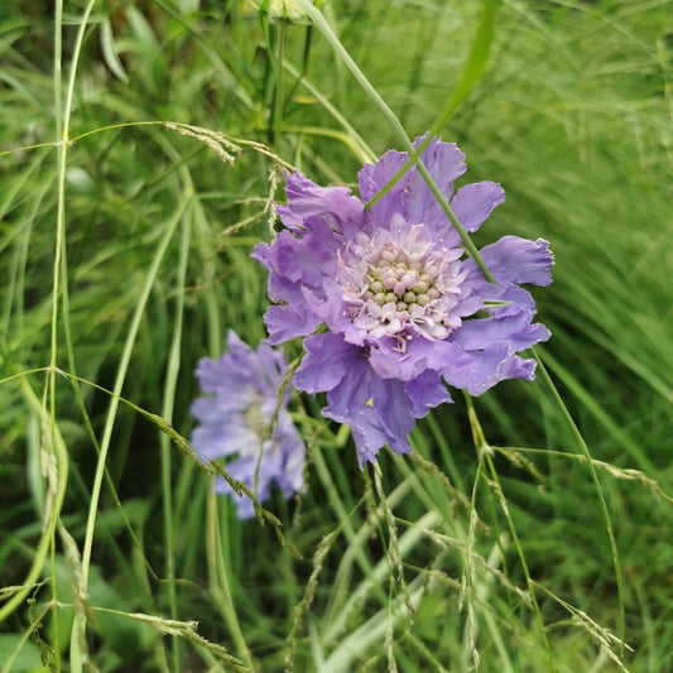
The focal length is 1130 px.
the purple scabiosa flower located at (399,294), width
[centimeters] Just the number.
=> 5.0
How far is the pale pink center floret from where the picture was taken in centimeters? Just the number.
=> 20.2
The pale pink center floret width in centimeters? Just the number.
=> 2.3
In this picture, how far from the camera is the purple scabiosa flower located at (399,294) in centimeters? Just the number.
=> 20.3
